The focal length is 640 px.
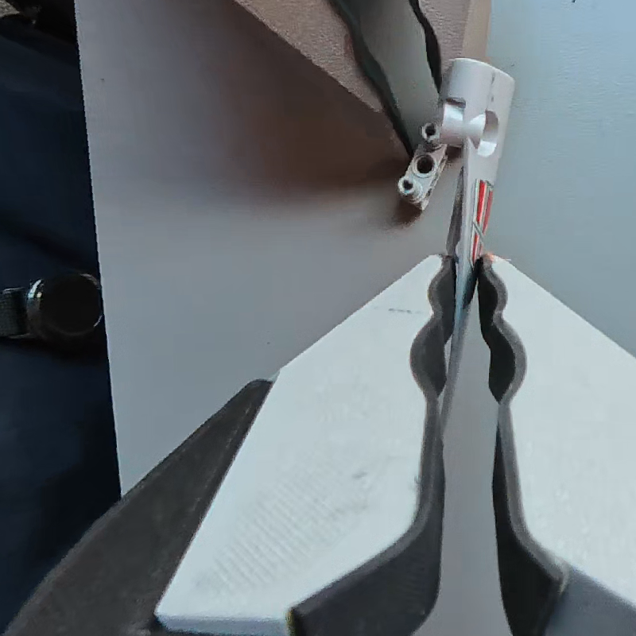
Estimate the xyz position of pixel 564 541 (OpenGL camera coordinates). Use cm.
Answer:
(2.8, -2.5, -6.7)

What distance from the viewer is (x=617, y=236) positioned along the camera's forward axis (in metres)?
0.170

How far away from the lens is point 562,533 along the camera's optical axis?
2.67 inches

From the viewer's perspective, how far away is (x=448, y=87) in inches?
4.73

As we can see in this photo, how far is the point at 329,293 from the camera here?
0.657ft

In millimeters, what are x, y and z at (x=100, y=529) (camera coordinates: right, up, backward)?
(-23, -24, -81)

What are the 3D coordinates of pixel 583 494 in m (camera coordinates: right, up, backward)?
(0.033, -0.021, -0.072)

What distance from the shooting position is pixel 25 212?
285 mm

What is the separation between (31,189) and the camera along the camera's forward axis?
0.948 feet

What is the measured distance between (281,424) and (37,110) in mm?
261

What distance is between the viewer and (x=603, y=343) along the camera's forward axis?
0.097m

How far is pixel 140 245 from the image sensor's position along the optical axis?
221mm

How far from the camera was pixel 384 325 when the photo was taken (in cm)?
10.8
